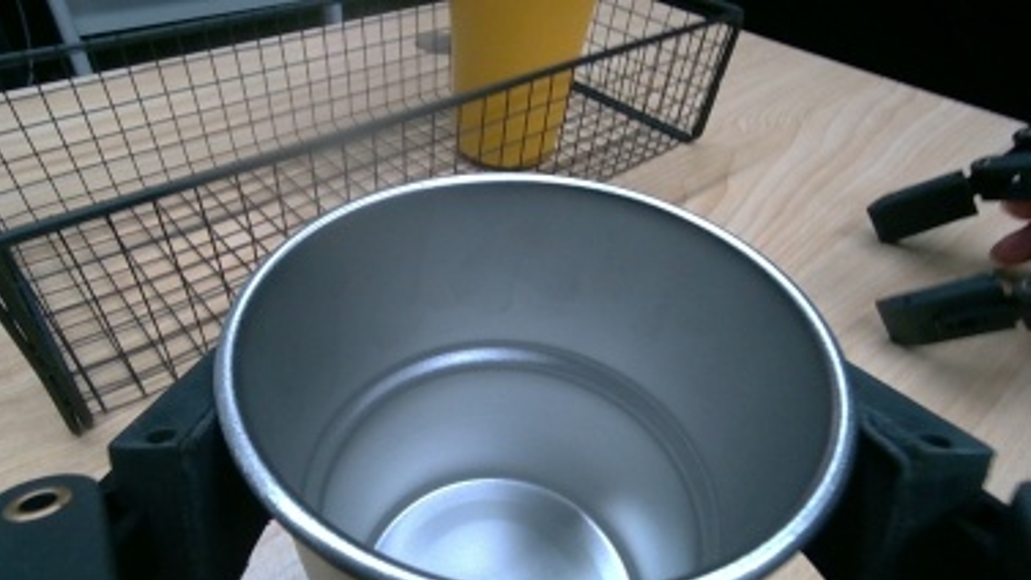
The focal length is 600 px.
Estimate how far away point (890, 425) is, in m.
0.066
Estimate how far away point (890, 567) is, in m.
0.065
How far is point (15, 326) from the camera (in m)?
0.169
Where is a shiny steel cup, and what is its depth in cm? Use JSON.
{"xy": [534, 395], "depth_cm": 12.2}
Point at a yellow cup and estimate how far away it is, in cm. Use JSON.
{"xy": [512, 34], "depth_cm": 28.1}
